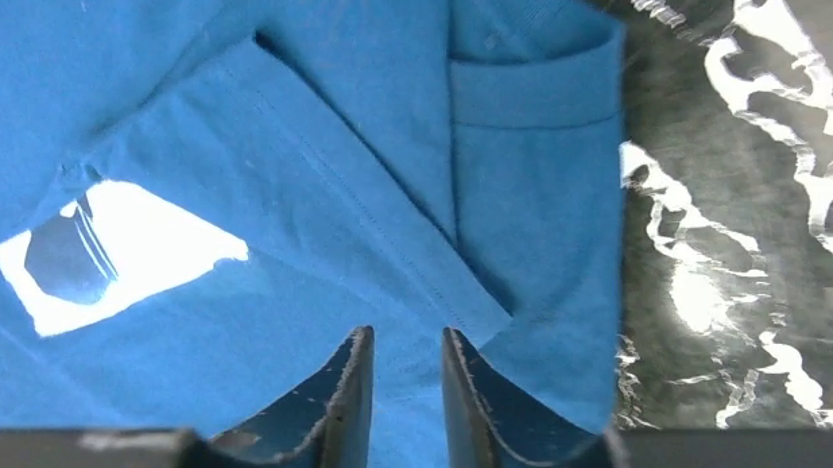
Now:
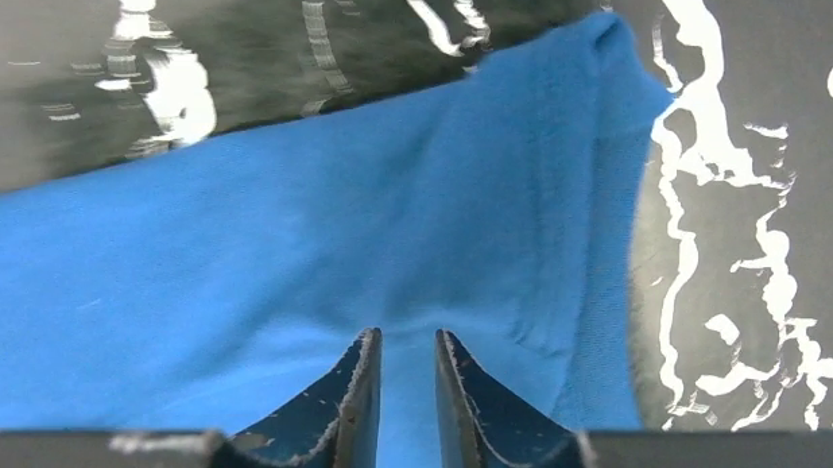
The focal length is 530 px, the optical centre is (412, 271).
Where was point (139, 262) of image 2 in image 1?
out of view
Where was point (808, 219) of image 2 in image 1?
out of view
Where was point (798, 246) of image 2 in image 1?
out of view
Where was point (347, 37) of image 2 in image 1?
out of view
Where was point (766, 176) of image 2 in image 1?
out of view
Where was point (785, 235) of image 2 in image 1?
out of view
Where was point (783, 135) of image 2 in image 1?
out of view
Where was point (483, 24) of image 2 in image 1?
out of view
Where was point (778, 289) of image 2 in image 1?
out of view
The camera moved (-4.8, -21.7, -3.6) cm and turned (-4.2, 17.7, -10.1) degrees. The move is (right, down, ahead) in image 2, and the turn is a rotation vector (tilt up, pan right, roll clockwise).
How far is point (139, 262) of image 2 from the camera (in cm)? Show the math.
In image 1: out of view, so can't triangulate
Depth by eye ≈ 18.2 cm
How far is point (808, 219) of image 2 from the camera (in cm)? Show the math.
In image 1: out of view, so can't triangulate
Depth by eye ≈ 15.7 cm
